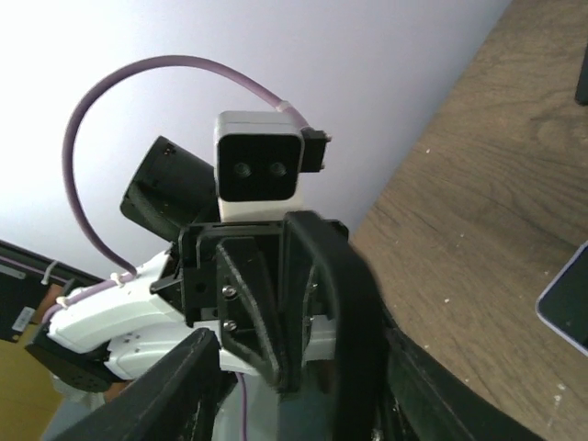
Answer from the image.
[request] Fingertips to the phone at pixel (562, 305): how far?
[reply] About 27.4 cm from the phone at pixel (562, 305).
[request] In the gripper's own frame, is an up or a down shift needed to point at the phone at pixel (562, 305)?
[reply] Go down.
